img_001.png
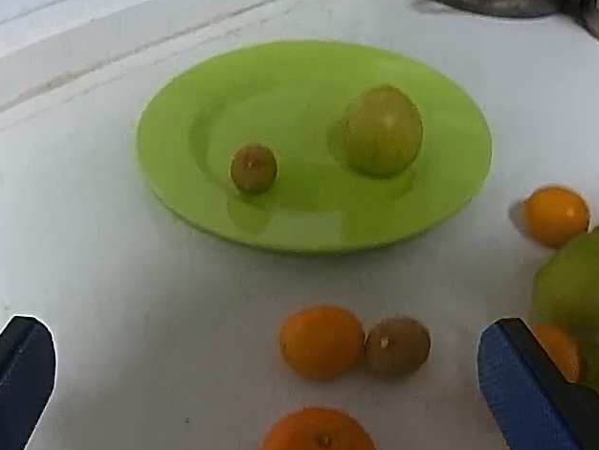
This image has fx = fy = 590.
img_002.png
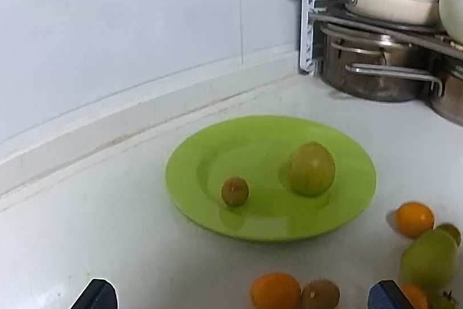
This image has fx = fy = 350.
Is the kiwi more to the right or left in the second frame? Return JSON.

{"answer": "right"}

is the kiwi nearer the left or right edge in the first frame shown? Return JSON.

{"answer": "right"}

